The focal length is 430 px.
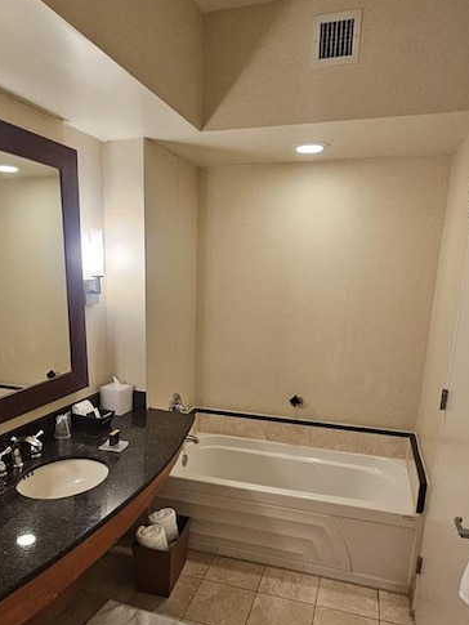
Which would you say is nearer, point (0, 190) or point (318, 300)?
point (0, 190)

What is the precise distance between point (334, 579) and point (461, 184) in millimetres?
2135

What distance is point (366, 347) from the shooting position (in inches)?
112

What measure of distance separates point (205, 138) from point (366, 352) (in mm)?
1585

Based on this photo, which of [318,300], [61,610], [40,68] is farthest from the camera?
[318,300]

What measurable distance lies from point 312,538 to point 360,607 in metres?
0.40

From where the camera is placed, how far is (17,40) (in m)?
1.35

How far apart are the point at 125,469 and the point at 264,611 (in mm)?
1101

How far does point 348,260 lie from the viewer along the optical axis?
2.86 m

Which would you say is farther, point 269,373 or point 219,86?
point 269,373

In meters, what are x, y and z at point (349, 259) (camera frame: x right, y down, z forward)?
(0.70, -0.29, 2.86)

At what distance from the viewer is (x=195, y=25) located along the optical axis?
2.14 metres

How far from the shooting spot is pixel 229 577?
2185mm

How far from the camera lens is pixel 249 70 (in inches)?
85.4

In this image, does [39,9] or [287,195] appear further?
[287,195]

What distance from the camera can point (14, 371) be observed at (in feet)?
5.62

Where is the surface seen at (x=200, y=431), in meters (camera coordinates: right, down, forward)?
(-0.26, 0.90, 3.07)

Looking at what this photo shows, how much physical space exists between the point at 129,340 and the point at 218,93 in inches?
50.2

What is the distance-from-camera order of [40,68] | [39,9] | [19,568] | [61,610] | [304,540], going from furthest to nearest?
[304,540] > [61,610] > [40,68] > [39,9] > [19,568]

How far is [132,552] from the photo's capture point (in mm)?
2288

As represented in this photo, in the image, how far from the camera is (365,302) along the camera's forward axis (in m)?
2.84

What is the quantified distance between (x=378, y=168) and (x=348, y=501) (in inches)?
75.6

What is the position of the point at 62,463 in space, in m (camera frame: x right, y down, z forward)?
(-0.73, 0.65, 1.69)
